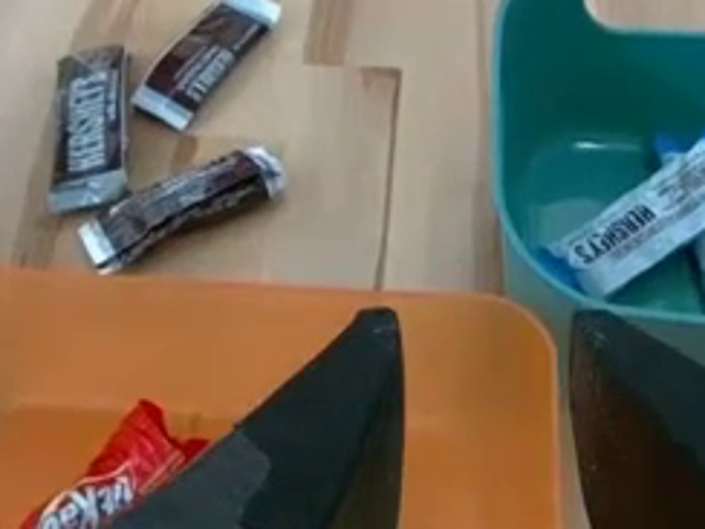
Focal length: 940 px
Work out how far the surface at (x=301, y=437) is from the camera's viewpoint.
It's roughly 7.4 cm from the lens.

does the surface at (x=619, y=44) sit further than 22 cm away from the lens
Yes

Give the depth of the surface at (x=316, y=7) relative to the camera.
Its depth is about 42.1 cm.

closest to cam between the surface at (x=700, y=420) and the surface at (x=660, y=88)?
The surface at (x=700, y=420), by the look of it.

